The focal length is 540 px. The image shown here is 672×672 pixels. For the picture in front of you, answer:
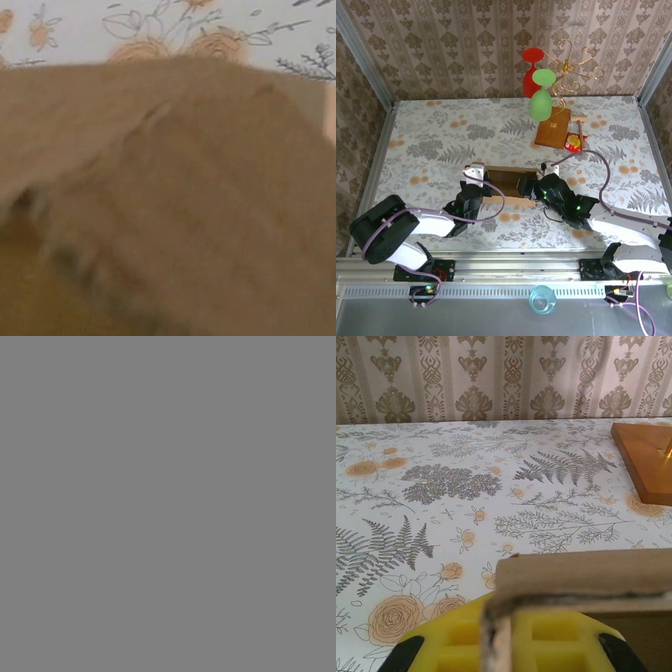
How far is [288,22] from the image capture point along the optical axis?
0.242 metres

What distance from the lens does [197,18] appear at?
264 mm

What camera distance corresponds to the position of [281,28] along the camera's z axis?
0.243 metres

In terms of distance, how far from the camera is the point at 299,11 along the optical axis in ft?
0.792

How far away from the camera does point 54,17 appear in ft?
1.015

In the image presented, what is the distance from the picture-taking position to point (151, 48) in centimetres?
27.0

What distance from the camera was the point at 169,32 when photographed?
0.269m

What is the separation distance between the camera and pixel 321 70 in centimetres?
22.9
